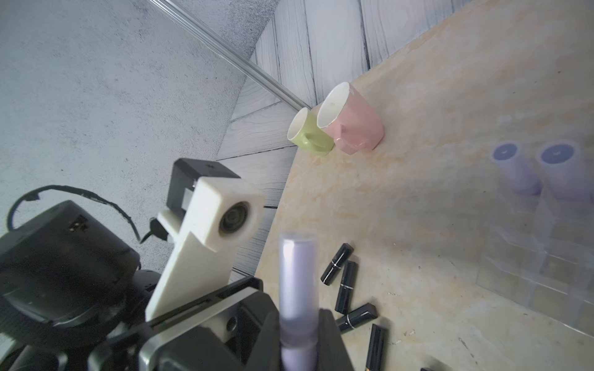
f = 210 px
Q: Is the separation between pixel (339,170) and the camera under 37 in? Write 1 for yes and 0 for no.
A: 1
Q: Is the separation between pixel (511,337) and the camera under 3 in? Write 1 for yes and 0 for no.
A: 0
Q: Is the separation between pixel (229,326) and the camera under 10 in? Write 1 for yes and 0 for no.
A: 1
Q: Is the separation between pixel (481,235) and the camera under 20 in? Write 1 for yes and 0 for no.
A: 1
